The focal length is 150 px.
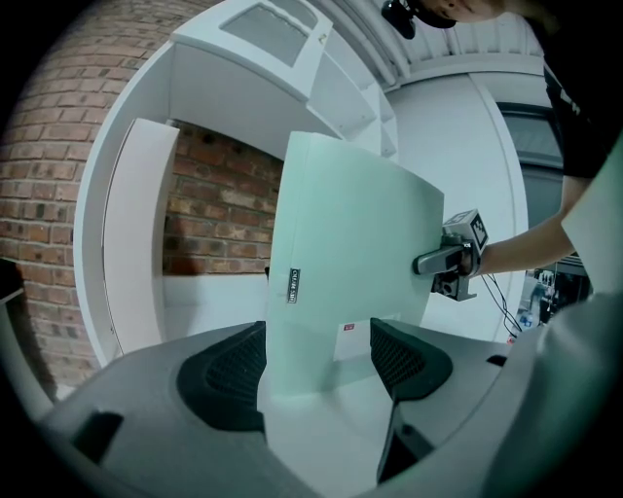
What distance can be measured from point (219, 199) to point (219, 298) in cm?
30.6

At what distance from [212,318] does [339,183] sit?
40.5cm

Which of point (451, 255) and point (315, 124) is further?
point (315, 124)

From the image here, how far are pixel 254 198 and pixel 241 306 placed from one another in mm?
370

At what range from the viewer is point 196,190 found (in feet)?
1.17

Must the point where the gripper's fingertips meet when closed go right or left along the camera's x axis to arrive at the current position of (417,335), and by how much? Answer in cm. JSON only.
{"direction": "right", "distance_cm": 4.1}

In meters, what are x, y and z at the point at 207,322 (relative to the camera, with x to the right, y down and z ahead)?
(-0.257, 0.174, 0.285)

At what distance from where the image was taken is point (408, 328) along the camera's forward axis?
0.07 metres

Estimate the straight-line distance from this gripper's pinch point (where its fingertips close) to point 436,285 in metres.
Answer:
0.25

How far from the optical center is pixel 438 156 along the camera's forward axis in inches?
26.59

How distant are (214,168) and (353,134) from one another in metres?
0.63

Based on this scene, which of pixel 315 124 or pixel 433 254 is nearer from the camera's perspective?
pixel 433 254

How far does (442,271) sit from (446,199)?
83.5cm

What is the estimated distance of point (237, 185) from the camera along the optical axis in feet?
1.46

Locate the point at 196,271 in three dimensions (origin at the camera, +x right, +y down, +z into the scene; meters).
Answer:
(-0.375, 0.070, 0.386)

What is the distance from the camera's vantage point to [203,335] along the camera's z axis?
2.09 inches

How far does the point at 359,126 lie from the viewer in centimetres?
57.1

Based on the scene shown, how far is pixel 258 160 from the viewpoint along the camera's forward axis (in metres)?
0.48

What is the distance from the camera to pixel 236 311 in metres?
0.36

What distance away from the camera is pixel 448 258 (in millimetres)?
169

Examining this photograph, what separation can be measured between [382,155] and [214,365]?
3.479ft

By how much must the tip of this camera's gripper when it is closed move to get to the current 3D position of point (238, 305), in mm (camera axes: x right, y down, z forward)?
(-236, 113, 280)

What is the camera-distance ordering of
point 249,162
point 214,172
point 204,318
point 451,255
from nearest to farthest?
1. point 451,255
2. point 204,318
3. point 214,172
4. point 249,162

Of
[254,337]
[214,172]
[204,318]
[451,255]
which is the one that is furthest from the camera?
[214,172]

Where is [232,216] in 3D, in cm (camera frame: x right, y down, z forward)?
(-28.0, -11.2, 45.1)

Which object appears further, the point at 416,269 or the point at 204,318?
the point at 204,318

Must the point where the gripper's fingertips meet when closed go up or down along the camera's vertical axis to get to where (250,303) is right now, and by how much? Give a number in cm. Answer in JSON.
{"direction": "down", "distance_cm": 11.5}
